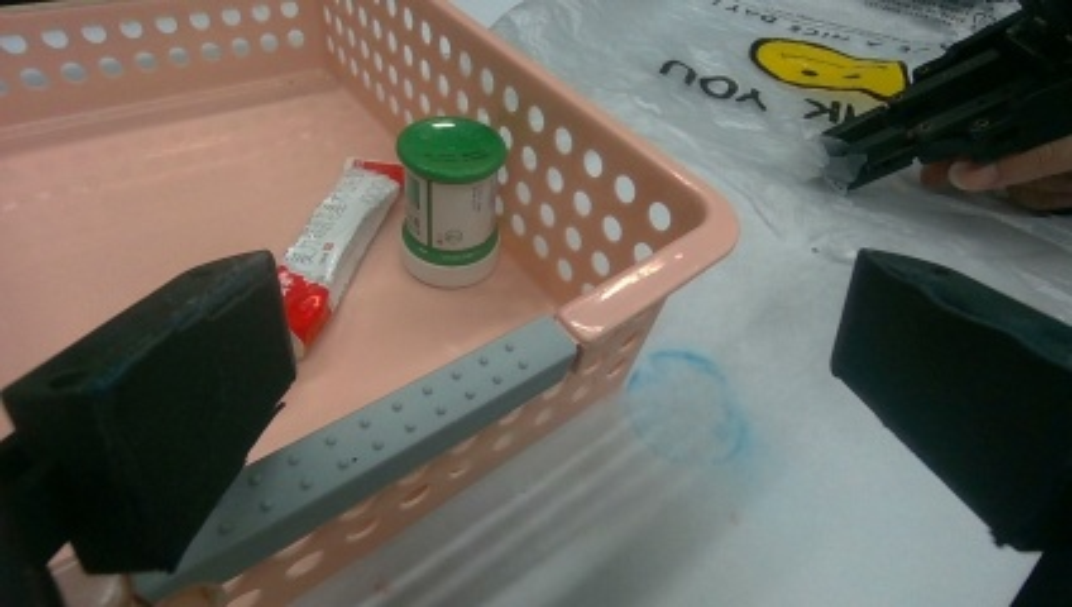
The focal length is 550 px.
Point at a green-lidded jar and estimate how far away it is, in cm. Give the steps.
Location: (451, 201)
Opposite edges: (451, 117), (451, 284)
Size in the image = 284 - 117 = 167 px
Actual size ≈ 6.4 cm
Distance = focal length * actual size / size in the image = 550 * 6.4 / 167 = 21.1 cm
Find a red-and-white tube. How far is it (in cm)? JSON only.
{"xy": [332, 239], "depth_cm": 21.1}
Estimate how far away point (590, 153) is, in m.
0.177
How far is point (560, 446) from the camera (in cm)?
18.7
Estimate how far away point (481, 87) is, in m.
0.209
